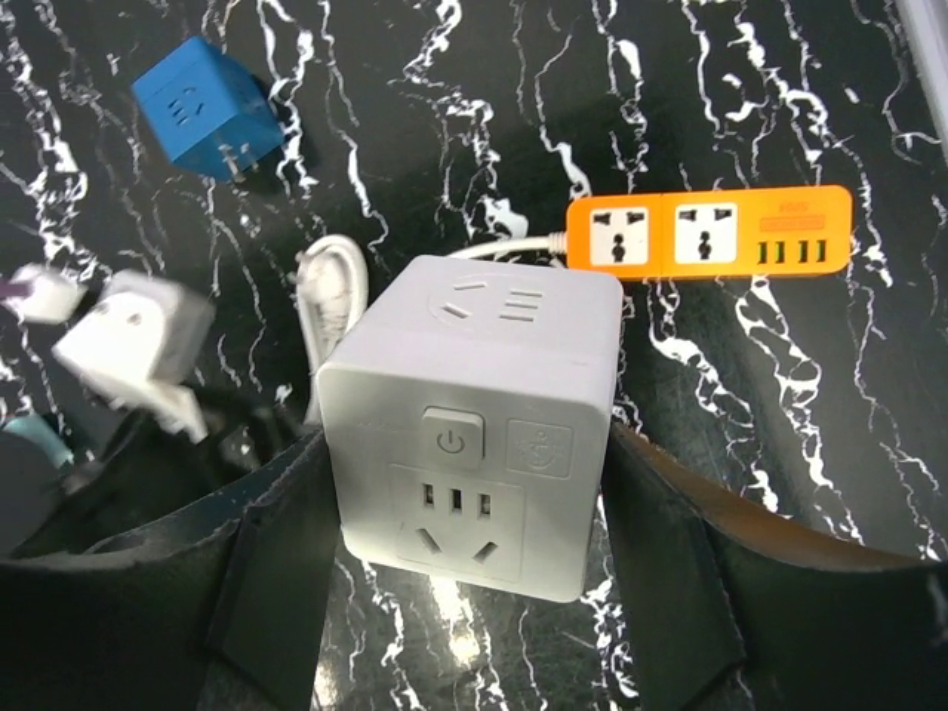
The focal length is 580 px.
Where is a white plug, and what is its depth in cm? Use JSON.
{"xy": [468, 388], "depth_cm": 10.7}
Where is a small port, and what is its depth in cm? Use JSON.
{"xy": [425, 536], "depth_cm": 13.0}
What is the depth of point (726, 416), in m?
0.37
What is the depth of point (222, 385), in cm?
44.2
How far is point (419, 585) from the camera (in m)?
0.42
